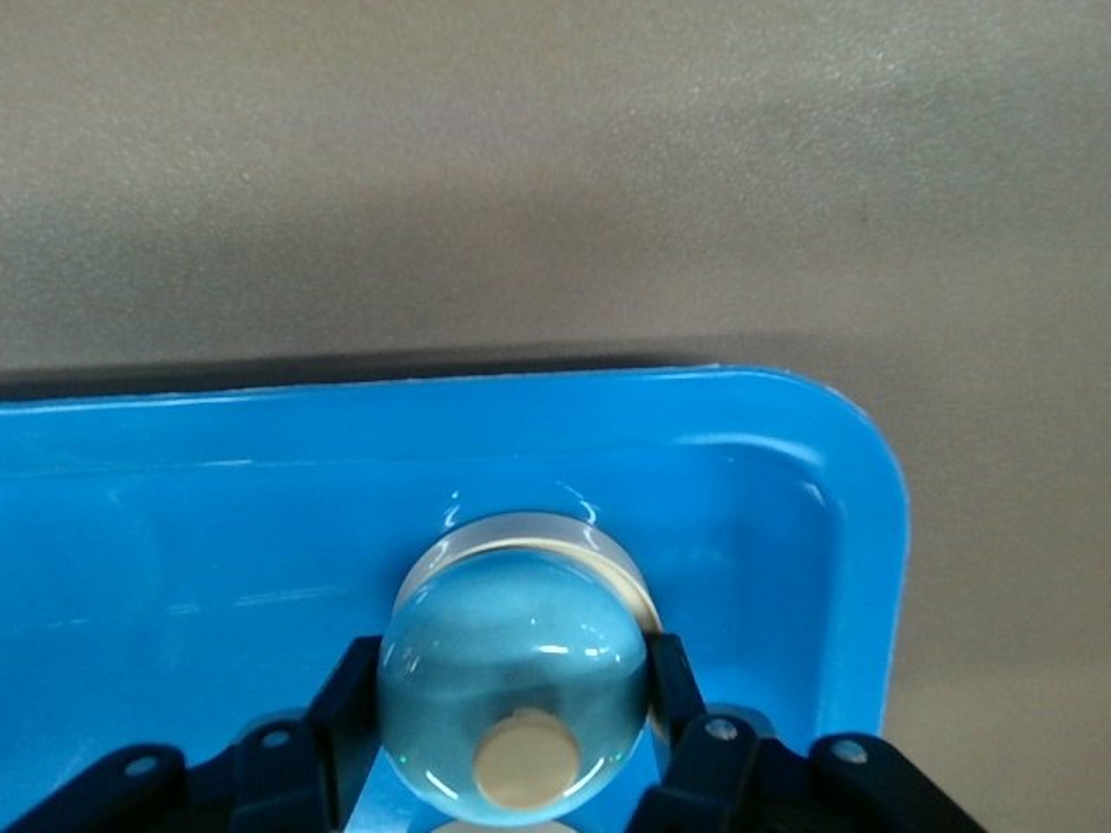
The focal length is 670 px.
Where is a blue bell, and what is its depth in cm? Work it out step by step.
Location: (511, 695)
Endpoints: (379, 664), (650, 674)
Span in the image = sqrt((650 - 379)**2 + (674 - 664)**2) = 271 px
Actual span ~ 5.4 cm
Depth = focal length * actual span / span in the image = 670 * 5.4 / 271 = 13.4 cm
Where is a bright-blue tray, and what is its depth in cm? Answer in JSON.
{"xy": [209, 502], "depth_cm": 15.4}
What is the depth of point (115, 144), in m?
0.130
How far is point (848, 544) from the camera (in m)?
0.126
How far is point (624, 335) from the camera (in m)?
0.145
